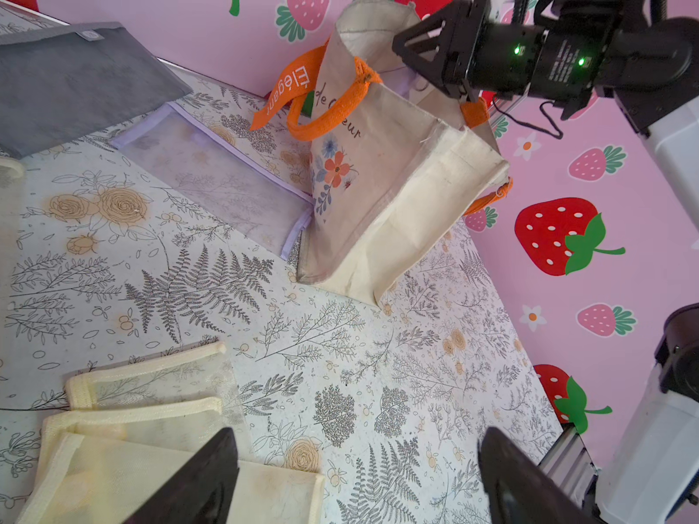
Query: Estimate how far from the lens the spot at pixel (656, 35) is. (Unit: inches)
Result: 8.0
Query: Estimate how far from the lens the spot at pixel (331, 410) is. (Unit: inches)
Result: 13.5
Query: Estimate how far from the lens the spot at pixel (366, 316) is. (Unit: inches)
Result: 17.3
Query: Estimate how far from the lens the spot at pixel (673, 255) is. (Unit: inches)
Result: 20.3
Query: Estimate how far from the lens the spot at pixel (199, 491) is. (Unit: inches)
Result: 2.8
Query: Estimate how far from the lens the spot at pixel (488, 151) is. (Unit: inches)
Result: 12.2
